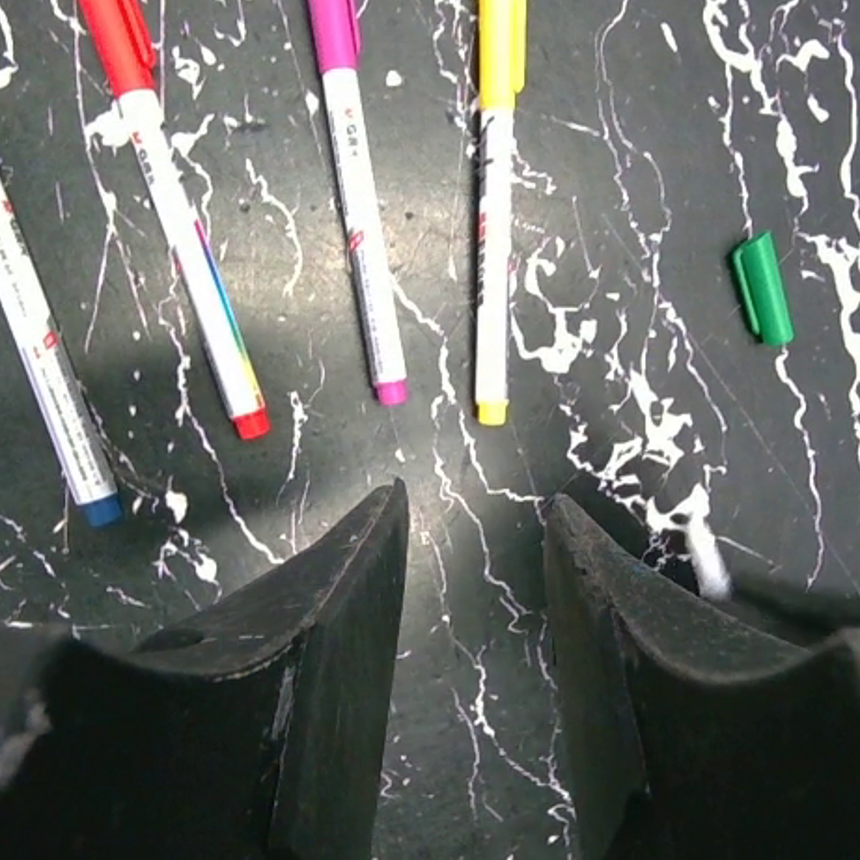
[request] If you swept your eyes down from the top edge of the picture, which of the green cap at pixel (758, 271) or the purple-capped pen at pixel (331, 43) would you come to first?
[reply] the purple-capped pen
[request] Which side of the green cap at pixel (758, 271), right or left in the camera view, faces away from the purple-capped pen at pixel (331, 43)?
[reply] right
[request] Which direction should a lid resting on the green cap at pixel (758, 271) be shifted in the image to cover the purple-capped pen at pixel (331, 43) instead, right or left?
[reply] left
